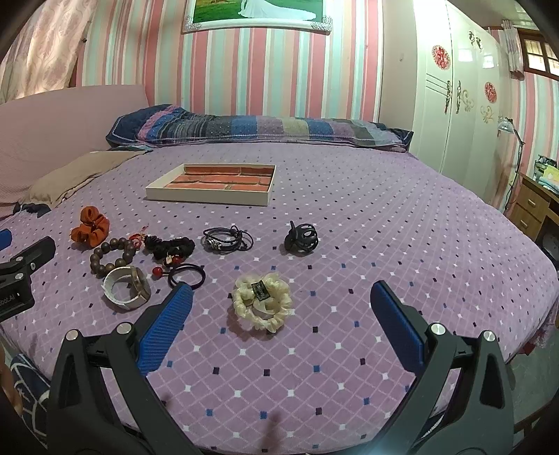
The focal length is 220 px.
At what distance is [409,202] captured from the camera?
0.574m

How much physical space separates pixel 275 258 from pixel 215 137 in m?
1.144

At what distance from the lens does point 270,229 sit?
406 mm

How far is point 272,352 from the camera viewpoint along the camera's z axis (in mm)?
209

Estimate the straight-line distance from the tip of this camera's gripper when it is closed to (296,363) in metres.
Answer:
0.136

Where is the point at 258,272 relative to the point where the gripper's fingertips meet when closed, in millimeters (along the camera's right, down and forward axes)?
(-30, 35, 175)

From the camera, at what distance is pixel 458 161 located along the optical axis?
1.392 metres

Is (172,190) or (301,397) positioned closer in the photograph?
(301,397)

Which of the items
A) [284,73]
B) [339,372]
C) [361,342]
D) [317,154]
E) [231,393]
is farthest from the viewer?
[284,73]

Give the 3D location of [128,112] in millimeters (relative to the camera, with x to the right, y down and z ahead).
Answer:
(-1259, -924, 1310)

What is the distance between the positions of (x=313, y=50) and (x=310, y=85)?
0.365 metres

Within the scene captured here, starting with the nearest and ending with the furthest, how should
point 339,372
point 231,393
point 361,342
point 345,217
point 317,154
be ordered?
point 231,393
point 339,372
point 361,342
point 345,217
point 317,154

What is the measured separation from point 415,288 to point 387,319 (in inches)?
10.04

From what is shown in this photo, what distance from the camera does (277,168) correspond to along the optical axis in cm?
77.0

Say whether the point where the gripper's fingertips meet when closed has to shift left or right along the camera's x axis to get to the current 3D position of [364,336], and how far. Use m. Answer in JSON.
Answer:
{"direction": "right", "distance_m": 0.103}

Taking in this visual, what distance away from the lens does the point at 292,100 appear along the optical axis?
173.4 centimetres

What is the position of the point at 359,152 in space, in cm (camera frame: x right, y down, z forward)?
(47.8, -41.6, 117.7)

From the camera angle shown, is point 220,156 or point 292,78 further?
point 292,78

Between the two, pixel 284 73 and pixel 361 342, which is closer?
pixel 361 342

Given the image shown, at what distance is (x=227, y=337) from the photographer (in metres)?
0.220

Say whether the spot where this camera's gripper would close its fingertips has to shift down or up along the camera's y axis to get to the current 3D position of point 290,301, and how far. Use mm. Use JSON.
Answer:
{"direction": "down", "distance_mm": 52}

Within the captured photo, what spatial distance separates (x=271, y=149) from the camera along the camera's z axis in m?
1.060

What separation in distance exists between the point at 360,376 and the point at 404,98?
187.4 centimetres

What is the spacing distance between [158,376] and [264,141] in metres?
1.285

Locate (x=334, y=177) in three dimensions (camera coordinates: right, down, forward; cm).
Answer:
(19.3, -15.4, 71.8)

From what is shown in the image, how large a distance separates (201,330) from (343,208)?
419 millimetres

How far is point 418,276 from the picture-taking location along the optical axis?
0.295 meters
